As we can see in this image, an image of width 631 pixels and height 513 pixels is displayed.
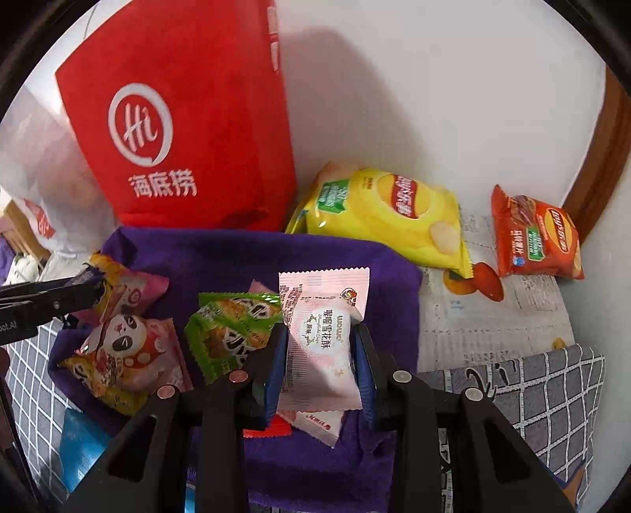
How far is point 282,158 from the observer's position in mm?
224

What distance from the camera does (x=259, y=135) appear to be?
0.505 ft

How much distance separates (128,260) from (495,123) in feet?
1.60

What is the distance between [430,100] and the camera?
0.673ft

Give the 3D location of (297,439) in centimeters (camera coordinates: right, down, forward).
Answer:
(-1.5, 11.8, 13.7)

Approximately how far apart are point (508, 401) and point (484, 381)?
0.04 meters

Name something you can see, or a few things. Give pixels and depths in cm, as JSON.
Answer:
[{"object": "purple cloth", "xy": [221, 253], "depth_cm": 22.8}, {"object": "green packet", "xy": [229, 332], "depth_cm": 13.6}, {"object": "newspaper-print tablecloth", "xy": [493, 316], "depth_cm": 19.9}, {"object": "red bag", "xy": [189, 130], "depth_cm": 14.2}, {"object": "pink-white packet", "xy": [320, 339], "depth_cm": 10.7}]

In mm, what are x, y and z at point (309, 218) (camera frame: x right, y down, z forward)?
(-10, -47, 222)

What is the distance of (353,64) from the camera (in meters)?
0.19

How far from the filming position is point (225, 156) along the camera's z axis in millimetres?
159

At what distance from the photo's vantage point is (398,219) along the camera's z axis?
22.0 centimetres

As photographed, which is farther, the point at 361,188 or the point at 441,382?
the point at 361,188

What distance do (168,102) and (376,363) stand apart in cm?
20.9

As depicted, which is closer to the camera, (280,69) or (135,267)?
(280,69)

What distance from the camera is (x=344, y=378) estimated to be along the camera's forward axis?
0.330 ft

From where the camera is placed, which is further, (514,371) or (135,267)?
(135,267)

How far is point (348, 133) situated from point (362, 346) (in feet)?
0.81

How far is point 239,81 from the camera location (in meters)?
0.11
